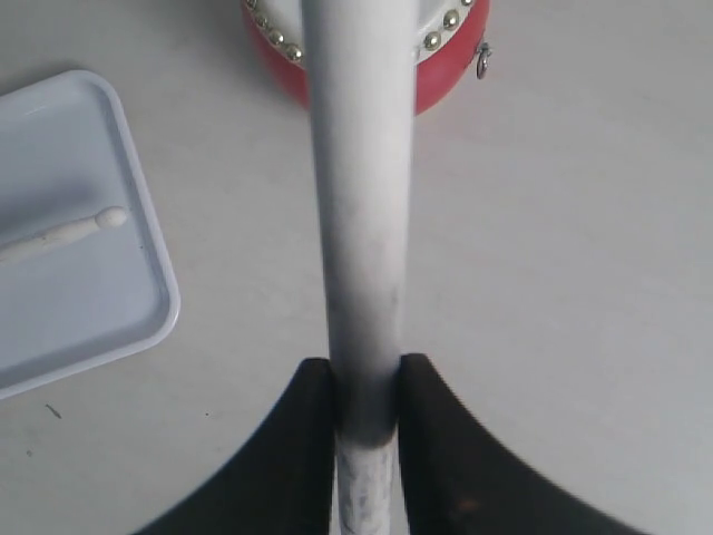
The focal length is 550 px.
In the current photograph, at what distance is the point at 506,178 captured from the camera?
356mm

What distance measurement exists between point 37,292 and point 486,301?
0.301 meters

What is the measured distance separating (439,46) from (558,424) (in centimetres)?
23.7

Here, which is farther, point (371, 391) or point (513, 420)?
point (513, 420)

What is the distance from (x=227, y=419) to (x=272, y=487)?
31.1 cm

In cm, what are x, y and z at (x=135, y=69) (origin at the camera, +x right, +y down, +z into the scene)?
(-15.2, -12.2, 38.5)

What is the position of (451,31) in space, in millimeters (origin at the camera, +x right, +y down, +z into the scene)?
(47, -104, 268)

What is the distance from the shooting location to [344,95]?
0.239 feet

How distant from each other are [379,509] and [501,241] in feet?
0.825

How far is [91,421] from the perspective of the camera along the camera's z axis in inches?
14.61

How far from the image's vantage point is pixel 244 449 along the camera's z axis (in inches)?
3.24

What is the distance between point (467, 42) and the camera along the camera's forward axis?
288 mm

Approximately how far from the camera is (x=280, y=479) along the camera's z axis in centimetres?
7.4

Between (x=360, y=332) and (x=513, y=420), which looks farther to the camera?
(x=513, y=420)

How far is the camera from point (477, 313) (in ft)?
1.156

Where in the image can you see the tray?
[66, 302]

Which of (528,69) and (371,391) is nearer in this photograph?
(371,391)

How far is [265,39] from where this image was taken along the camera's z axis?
28.1 cm

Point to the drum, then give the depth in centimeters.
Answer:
(446, 84), 30.8 centimeters
